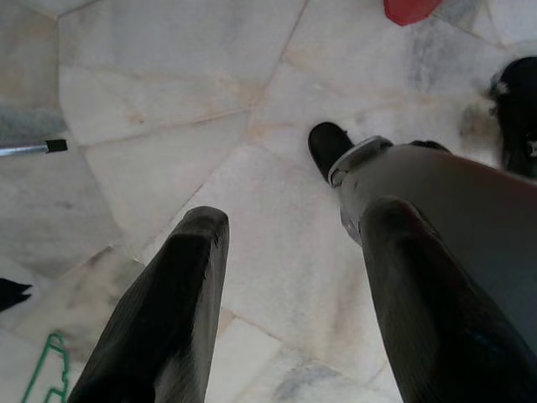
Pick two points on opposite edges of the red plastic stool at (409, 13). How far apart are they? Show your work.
True size: about 6.9 cm
Opposite edges: (385, 13), (430, 13)
Apparent size = 430 - 385 = 45 px
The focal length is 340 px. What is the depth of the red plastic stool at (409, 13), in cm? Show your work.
Depth = focal length * true size / apparent size = 340 * 6.9 / 45 = 52.1 cm
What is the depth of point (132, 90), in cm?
61.5
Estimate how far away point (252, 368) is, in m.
0.690
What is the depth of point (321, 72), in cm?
58.6
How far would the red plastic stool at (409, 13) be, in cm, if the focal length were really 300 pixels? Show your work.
Depth = focal length * true size / apparent size = 300 * 6.9 / 45 = 46.0 cm
